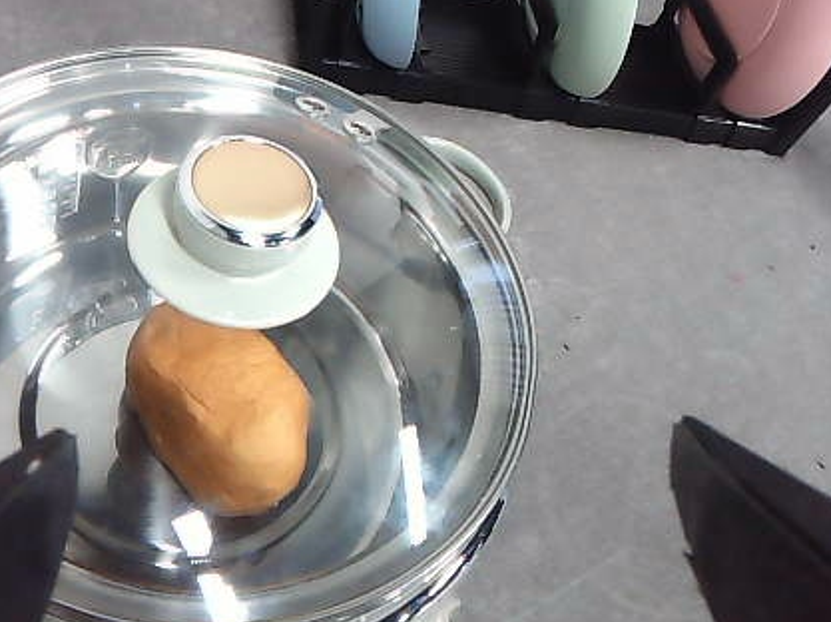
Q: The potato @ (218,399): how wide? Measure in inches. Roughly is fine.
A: Around 4in.
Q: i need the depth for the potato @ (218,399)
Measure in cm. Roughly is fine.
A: Around 34cm.
